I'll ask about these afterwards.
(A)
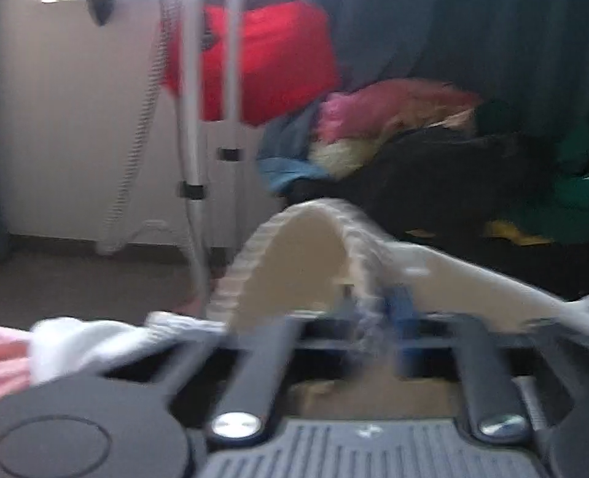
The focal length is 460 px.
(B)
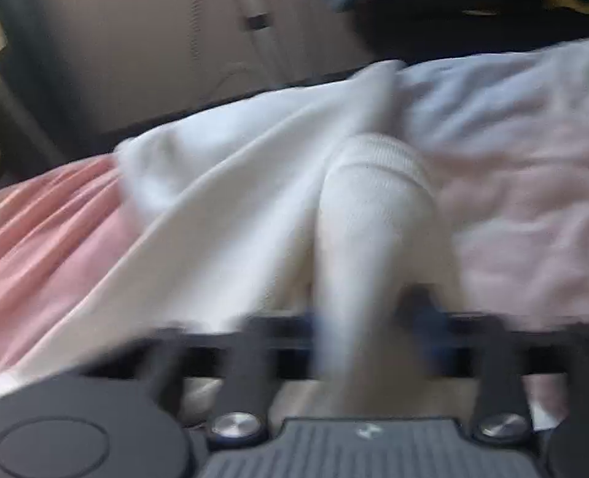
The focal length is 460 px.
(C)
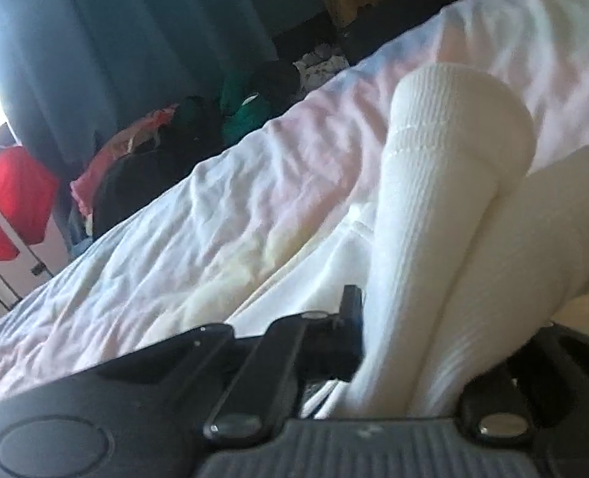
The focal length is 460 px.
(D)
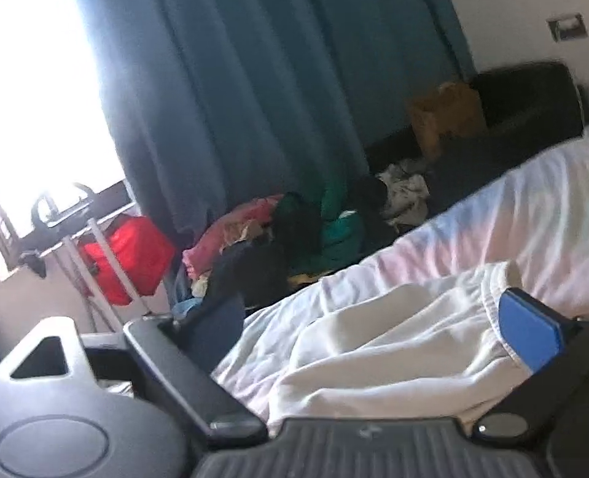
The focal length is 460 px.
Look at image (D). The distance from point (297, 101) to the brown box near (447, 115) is 59 centimetres.
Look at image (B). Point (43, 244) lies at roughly 33 centimetres from the camera.
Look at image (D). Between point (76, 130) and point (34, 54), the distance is 42 centimetres.
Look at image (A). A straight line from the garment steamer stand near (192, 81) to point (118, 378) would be 71 centimetres long.
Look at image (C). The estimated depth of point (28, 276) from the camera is 117 centimetres.
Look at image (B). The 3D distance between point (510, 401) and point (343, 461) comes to 3 centimetres.
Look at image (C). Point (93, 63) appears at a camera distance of 133 centimetres.
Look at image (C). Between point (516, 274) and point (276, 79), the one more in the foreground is point (516, 274).
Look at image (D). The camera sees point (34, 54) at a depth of 170 centimetres.
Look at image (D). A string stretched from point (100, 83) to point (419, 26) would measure 137 centimetres.
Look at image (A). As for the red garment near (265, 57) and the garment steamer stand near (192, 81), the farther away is the red garment.
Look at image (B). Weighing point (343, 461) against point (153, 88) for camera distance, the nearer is point (343, 461).
